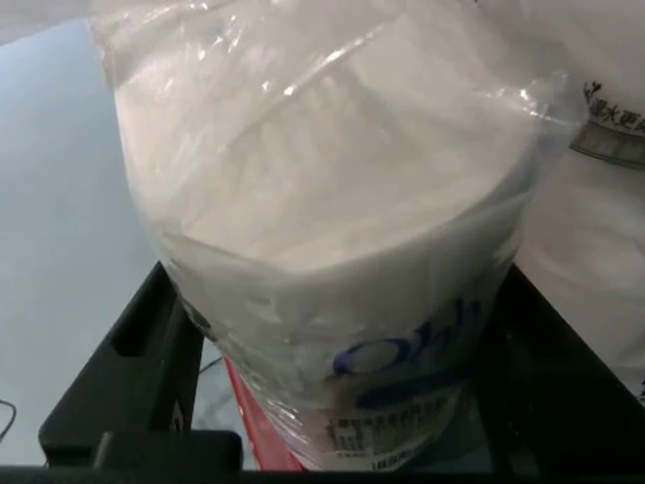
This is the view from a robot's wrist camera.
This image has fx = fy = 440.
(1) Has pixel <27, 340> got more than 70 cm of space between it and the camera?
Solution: Yep.
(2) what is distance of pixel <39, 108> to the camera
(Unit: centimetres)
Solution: 170.4 cm.
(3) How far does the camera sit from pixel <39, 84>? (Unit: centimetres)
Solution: 179.5 cm.
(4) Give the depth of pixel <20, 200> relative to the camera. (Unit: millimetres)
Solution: 1428 mm.
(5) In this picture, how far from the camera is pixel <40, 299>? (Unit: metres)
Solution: 1.224 m.
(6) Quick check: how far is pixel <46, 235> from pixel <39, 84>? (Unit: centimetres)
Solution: 86.7 cm.
